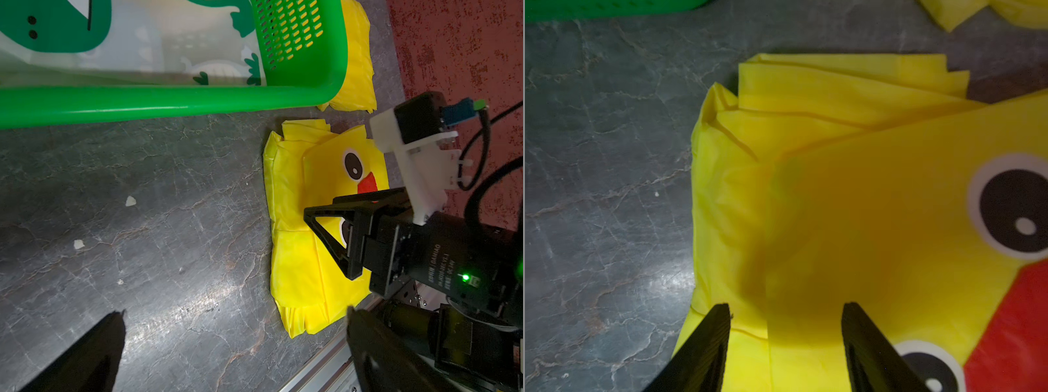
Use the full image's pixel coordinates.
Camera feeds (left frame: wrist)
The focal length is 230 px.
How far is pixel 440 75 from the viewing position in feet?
1.836

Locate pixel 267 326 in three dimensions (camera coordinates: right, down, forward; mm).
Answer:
(5, 141, 277)

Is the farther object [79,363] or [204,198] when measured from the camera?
[204,198]

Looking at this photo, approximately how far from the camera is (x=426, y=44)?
1.855ft

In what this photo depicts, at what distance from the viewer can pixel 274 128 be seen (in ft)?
1.011

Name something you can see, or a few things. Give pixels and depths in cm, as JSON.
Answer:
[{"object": "green dinosaur", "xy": [50, 18], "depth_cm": 12.3}]

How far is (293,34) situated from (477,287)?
0.266 m

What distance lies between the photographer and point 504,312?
0.165 meters

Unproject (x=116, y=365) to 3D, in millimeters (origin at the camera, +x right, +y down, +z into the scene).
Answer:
(-56, 61, 85)

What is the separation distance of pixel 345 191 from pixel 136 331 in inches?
11.72

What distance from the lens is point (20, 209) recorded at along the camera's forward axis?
5.85 inches

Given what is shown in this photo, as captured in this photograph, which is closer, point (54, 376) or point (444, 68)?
point (54, 376)

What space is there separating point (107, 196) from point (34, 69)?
0.092 metres

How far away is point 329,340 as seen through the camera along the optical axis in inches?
13.37

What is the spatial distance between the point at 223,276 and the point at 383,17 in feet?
1.995

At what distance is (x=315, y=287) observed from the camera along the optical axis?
0.999ft

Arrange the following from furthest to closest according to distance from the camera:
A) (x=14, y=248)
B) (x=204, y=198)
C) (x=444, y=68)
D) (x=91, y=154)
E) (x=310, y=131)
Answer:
(x=444, y=68)
(x=310, y=131)
(x=204, y=198)
(x=91, y=154)
(x=14, y=248)

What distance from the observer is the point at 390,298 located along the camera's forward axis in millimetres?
426
